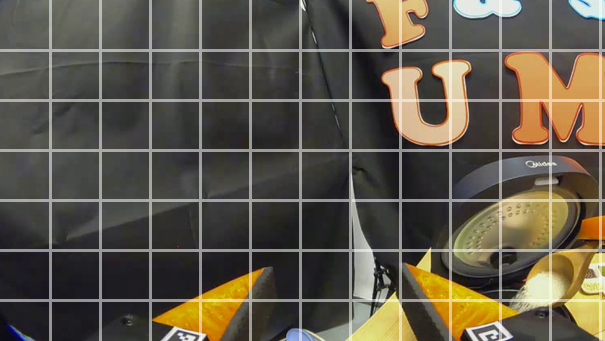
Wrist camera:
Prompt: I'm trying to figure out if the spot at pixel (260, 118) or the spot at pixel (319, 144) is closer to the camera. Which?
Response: The spot at pixel (260, 118)

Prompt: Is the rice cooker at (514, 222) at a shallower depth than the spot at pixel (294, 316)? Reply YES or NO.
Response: YES

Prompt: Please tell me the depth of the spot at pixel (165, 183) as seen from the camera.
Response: 51.7 centimeters

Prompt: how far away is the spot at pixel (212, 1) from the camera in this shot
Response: 62.6 centimeters

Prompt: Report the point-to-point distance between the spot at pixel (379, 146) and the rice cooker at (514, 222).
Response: 81.2 centimeters

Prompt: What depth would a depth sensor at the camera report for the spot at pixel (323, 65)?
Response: 105.4 centimeters

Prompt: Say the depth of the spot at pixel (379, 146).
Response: 103.2 centimeters

